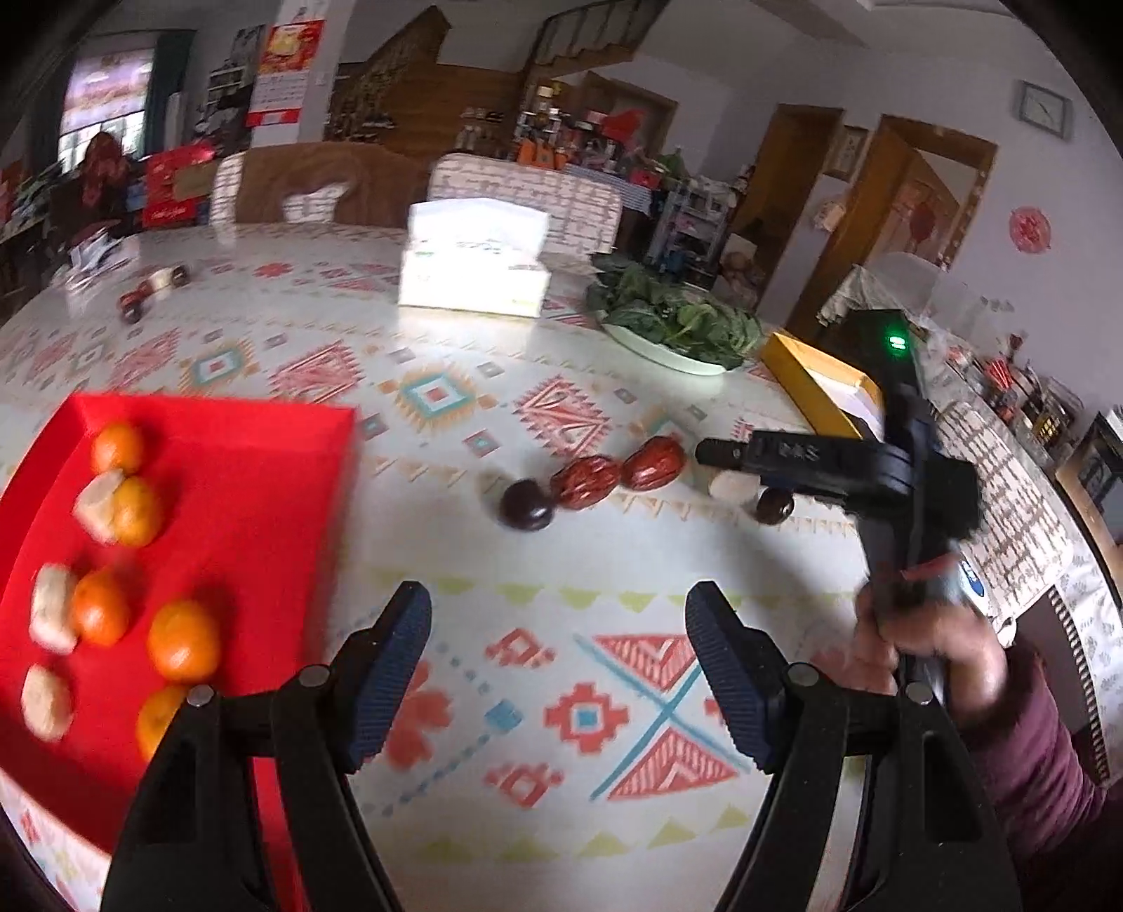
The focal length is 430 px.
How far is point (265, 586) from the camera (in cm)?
15.5
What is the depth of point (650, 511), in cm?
26.3
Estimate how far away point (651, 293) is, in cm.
41.2
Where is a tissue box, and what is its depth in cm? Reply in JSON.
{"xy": [489, 276], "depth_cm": 36.7}
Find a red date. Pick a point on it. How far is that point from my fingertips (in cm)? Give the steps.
Where the fingertips would meet: pixel (558, 585), depth ≈ 13.1 cm
Red date: pixel (587, 479), depth ≈ 23.1 cm
Ahead = object depth − fingertip depth = 23.1 − 13.1 = 10.0 cm
Right of the fingertips ≈ 1.5 cm
Down from the fingertips ≈ -3.1 cm
Distance = √(ahead² + right² + down²) = √(10.0² + 1.5² + (-3.1)²) = 10.6 cm
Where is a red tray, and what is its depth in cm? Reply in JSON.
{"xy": [251, 483], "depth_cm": 18.9}
